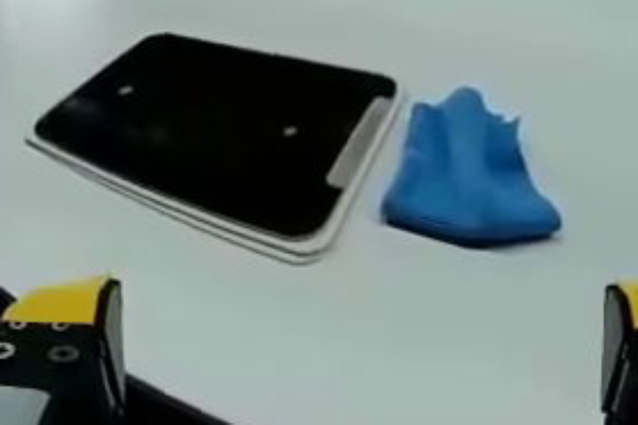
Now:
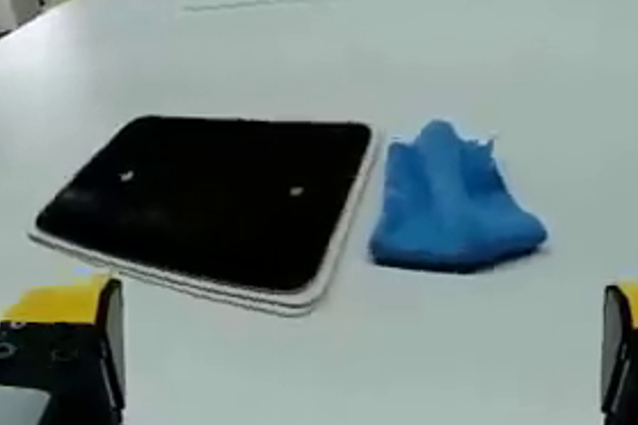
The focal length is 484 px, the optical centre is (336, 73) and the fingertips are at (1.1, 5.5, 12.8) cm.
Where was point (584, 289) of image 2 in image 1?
[590, 283]
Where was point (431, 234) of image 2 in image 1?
[446, 202]
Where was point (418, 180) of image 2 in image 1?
[439, 143]
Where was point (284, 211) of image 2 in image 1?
[296, 153]
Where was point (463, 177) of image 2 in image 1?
[485, 151]
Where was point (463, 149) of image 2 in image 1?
[489, 123]
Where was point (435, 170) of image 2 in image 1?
[456, 134]
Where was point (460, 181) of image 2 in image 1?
[482, 154]
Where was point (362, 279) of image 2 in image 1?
[371, 237]
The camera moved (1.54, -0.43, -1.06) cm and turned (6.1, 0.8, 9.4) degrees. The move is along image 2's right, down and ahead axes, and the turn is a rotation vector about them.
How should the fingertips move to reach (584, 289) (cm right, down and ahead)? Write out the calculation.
Match in image 1: (590, 283)
Lens distortion: too large to triangulate
Depth ≈ 19.2 cm
Right of the camera ≈ 11.8 cm
Down from the camera ≈ 10.3 cm
From the fingertips = (right, down, depth) - fingertips = (11.8, 10.3, 19.2) - (1.1, 5.5, 12.8) = (10.7, 4.8, 6.4) cm
Between the fingers? no
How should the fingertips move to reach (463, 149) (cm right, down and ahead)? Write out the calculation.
Match in image 1: (489, 123)
Lens distortion: too large to triangulate
Depth ≈ 27.1 cm
Right of the camera ≈ 7.3 cm
Down from the camera ≈ 4.4 cm
From the fingertips = (right, down, depth) - fingertips = (7.3, 4.4, 27.1) - (1.1, 5.5, 12.8) = (6.2, -1.1, 14.3) cm
Between the fingers? no
